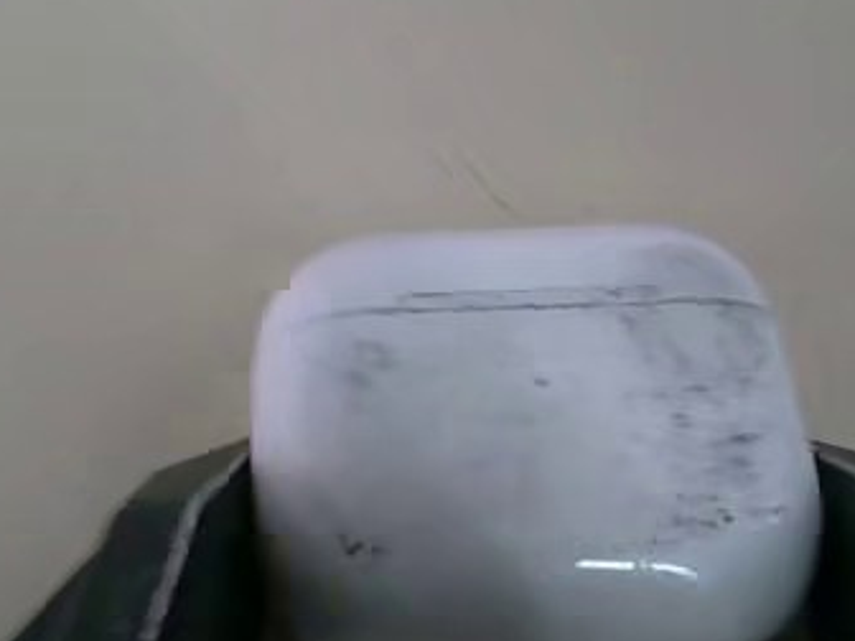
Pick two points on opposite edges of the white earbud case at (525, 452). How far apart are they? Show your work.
Real size ~ 4.7 cm
Edges: (253, 471), (804, 433)
Size in the image = sqrt((804 - 253)**2 + (471 - 433)**2) = 552 px
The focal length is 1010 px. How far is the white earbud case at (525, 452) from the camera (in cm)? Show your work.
Distance = focal length * real size / size in the image = 1010 * 4.7 / 552 = 8.6 cm
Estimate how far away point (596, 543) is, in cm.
8.0
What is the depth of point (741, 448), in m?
0.08
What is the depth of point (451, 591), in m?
0.08
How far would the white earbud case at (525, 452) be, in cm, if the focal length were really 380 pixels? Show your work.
Distance = focal length * real size / size in the image = 380 * 4.7 / 552 = 3.2 cm
